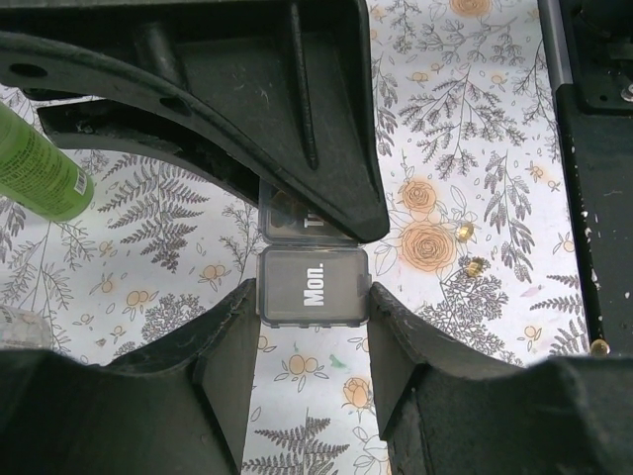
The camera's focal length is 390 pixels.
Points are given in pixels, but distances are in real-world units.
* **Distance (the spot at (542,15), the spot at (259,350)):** 16 inches.
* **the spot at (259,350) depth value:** 11 inches.
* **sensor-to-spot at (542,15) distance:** 14 inches.
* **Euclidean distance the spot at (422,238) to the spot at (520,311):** 3 inches.
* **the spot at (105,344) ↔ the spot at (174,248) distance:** 3 inches.
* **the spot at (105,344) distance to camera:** 11 inches.
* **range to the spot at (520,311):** 11 inches.
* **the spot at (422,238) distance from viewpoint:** 11 inches.
